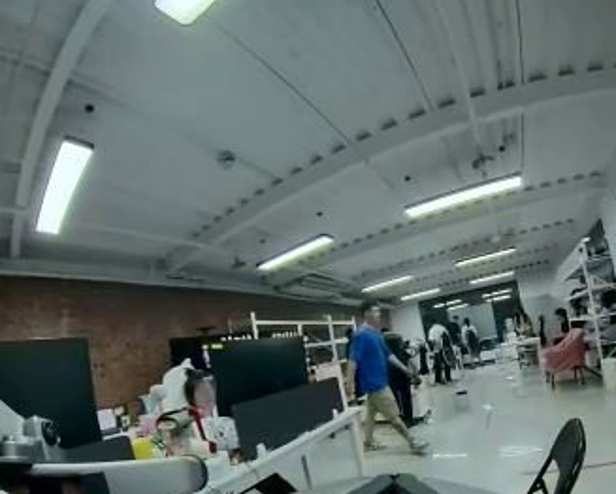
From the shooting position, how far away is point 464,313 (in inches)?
193.62

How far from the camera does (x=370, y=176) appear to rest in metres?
3.007

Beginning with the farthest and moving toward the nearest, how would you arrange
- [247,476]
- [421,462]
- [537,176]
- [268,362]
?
[537,176], [421,462], [268,362], [247,476]

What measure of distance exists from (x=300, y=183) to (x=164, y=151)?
46.08 inches

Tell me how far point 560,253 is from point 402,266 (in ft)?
10.147

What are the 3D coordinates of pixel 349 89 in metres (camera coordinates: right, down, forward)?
(0.234, -1.114, 2.001)

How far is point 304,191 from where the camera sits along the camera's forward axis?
278.3 cm

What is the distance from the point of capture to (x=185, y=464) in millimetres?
149

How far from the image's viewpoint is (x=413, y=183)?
3147mm

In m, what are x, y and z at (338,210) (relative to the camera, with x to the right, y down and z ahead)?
(0.362, -0.461, 3.651)

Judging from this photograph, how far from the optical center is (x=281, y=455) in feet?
3.568

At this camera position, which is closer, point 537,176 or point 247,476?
point 247,476

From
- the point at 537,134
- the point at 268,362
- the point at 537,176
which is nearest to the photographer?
the point at 268,362

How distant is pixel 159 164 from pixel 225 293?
8.942ft

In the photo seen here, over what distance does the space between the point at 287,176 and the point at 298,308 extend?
322.2cm

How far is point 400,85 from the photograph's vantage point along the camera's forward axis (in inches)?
76.54

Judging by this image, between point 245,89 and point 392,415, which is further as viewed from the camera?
point 392,415

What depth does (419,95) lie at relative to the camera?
2.012m

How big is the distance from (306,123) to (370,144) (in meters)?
0.538

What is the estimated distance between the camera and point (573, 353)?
107.09 inches

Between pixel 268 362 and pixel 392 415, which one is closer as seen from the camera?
pixel 268 362

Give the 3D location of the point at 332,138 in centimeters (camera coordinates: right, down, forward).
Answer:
(17.5, -91.4, 247.1)

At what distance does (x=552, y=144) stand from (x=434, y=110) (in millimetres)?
1461
